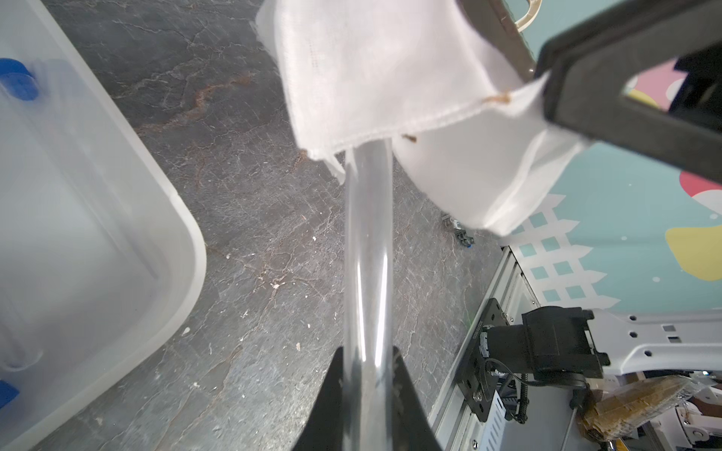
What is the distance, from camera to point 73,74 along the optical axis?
0.141 metres

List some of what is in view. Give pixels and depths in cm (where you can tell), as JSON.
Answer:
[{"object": "clear tube", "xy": [369, 254]}, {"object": "white cloth", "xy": [371, 70], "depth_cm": 7.2}]

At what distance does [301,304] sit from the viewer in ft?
0.790

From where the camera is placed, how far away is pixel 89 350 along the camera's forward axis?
147mm

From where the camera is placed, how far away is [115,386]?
0.149 m

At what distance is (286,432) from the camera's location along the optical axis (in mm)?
197

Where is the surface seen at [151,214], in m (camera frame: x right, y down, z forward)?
(-0.138, -0.003, 0.163)

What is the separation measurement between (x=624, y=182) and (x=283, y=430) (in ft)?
2.161

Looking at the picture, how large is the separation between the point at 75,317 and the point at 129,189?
76 millimetres

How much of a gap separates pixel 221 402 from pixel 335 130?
20.1 centimetres

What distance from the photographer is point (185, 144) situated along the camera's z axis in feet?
0.730

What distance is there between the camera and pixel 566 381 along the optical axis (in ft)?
1.026

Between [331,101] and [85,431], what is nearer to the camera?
[331,101]

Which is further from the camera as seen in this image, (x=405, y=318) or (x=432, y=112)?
(x=405, y=318)

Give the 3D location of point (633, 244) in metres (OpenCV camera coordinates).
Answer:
(0.532, 0.047, 0.497)

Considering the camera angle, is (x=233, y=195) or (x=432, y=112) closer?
(x=432, y=112)

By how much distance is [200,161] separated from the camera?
8.89 inches

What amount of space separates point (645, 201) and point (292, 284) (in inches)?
25.14
